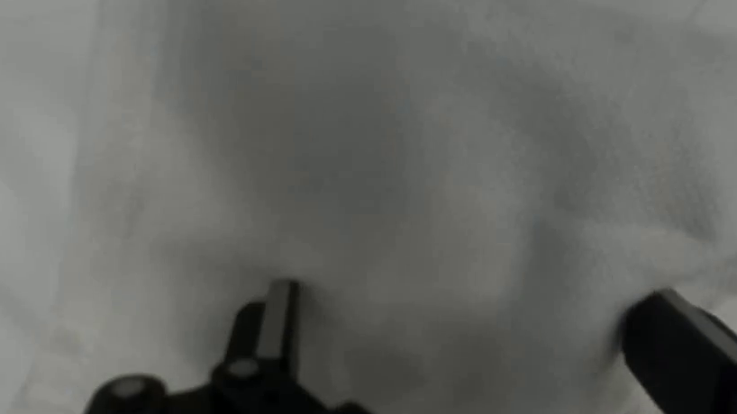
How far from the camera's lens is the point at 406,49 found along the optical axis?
0.471 feet

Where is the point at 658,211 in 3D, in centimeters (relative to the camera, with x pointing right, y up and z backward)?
(6.5, -0.1, -15.2)

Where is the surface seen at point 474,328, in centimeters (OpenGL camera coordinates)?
(2.5, -2.9, -15.8)

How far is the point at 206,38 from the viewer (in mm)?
144

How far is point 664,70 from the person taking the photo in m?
0.149

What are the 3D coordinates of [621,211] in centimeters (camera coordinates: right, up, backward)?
(5.7, -0.1, -15.1)

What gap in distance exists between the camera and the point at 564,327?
6.13 inches

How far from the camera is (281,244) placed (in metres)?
0.155

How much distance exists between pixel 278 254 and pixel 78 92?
2.34 inches

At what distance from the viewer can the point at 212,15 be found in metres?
0.142

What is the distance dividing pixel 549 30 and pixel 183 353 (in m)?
0.113

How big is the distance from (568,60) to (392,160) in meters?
0.043

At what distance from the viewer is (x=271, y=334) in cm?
12.9

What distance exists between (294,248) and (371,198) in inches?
0.86

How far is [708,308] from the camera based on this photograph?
0.169 m

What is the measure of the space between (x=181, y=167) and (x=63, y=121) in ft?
0.101

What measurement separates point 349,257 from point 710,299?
3.55 inches

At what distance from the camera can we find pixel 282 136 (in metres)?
0.149
